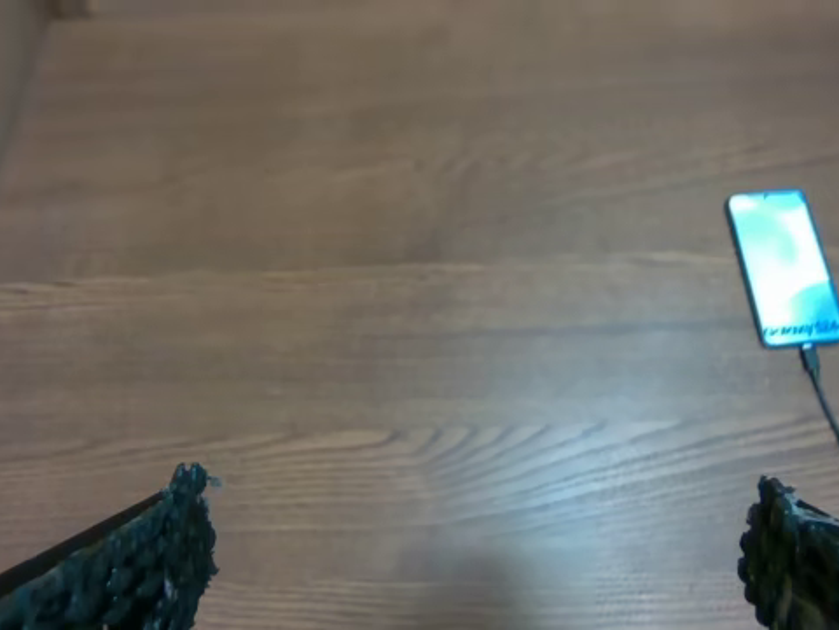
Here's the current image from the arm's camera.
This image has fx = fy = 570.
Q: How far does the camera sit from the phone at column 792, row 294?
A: 52.0 centimetres
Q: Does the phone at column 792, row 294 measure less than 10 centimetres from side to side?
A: yes
